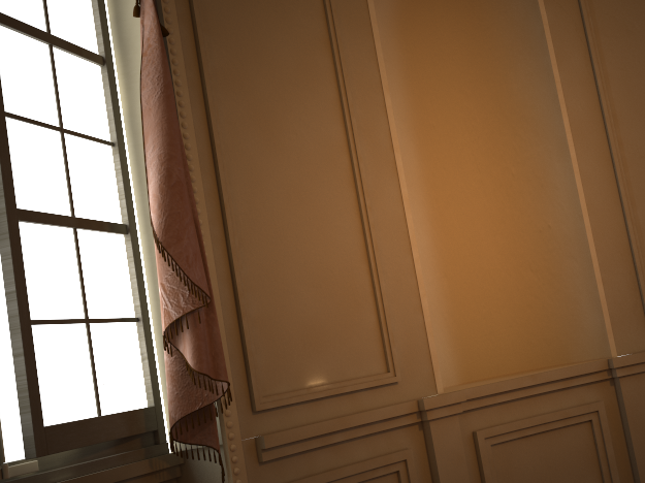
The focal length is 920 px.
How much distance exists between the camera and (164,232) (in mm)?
3058

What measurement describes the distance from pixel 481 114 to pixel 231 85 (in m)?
1.58

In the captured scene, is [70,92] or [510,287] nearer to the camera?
[70,92]

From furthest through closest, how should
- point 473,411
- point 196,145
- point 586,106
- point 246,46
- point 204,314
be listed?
point 586,106
point 473,411
point 246,46
point 196,145
point 204,314

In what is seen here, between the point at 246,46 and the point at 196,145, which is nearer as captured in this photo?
the point at 196,145

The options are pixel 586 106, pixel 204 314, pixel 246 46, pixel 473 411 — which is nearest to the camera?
pixel 204 314

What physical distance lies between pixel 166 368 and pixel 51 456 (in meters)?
0.45

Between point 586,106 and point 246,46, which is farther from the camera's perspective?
point 586,106

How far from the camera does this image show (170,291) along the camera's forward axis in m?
3.09

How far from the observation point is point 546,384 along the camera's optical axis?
3.97 metres

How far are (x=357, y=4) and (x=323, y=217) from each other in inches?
39.4

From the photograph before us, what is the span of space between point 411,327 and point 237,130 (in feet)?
3.49

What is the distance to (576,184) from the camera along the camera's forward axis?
13.9ft

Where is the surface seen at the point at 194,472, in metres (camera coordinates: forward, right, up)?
(3.25, -0.44, -0.80)

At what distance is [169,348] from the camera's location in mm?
3123

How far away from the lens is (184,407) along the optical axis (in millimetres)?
3087

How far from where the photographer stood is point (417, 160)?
4485 mm

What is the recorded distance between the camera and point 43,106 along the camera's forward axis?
3062 mm

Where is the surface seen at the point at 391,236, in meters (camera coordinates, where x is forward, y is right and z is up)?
(3.81, 0.29, 0.02)

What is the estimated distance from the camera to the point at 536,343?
14.5 feet

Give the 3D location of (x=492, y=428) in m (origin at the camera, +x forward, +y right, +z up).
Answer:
(3.82, 0.72, -0.79)

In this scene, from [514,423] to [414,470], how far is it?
546 millimetres

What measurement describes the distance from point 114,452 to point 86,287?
0.54m
